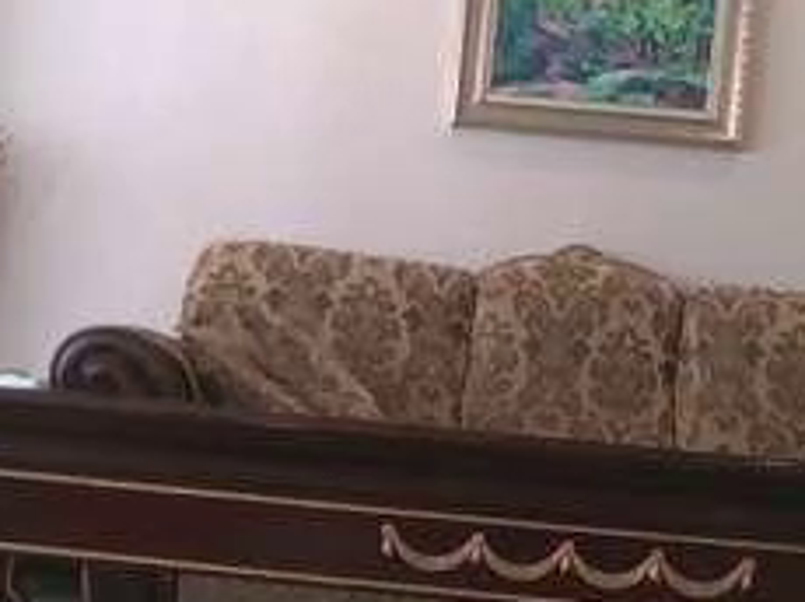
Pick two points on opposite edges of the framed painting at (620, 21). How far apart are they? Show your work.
True size ~ 75.8 cm
Opposite edges: (471, 10), (750, 31)
Size in pixels = sqrt((750 - 471)**2 + (31 - 10)**2) = 280 px
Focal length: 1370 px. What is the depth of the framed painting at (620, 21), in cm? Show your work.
Distance from the camera = focal length * true size / size in pixels = 1370 * 75.8 / 280 = 370.9 cm
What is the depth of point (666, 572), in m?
1.642
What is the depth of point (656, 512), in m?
1.637
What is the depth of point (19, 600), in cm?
296.3
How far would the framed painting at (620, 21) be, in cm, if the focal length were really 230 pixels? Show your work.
Distance from the camera = focal length * true size / size in pixels = 230 * 75.8 / 280 = 62.3 cm
